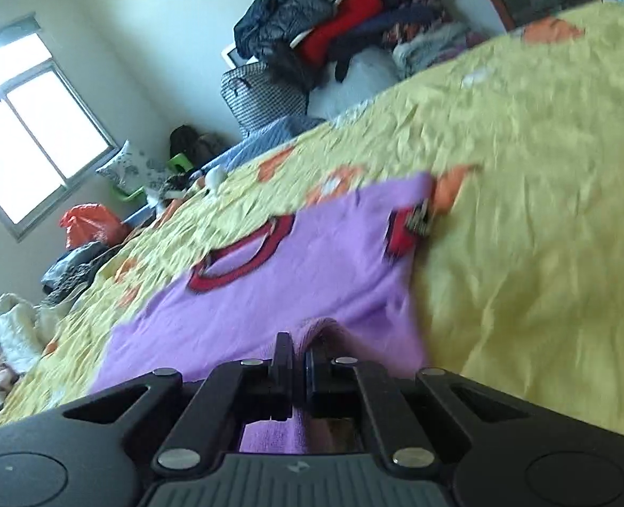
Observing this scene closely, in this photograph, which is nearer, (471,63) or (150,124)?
(471,63)

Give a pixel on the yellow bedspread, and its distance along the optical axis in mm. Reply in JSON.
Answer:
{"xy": [569, 238], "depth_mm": 202}

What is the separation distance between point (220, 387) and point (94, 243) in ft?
5.380

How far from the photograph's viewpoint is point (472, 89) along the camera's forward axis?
47.1 centimetres

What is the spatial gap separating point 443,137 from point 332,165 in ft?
0.662

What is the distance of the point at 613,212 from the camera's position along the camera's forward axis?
0.618 ft

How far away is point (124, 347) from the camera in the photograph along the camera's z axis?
0.498 m

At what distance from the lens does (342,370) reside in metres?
0.098

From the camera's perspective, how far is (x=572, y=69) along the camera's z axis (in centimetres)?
34.4

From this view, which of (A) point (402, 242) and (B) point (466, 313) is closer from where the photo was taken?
(B) point (466, 313)

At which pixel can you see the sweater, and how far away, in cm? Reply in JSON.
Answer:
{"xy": [303, 275], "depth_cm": 36.2}

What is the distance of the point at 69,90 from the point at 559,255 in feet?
10.803

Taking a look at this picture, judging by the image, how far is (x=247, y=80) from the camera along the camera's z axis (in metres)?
1.945

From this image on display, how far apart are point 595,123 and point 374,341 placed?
0.831 feet

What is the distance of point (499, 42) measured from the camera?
1.858 ft

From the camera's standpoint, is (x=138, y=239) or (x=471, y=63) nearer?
(x=471, y=63)

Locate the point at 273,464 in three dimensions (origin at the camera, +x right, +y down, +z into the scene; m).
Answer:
(-0.006, 0.033, 0.056)

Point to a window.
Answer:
(20, 147)

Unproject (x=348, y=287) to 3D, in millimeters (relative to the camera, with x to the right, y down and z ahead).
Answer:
(28, 25, 300)

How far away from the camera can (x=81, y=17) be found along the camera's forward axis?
2647 millimetres
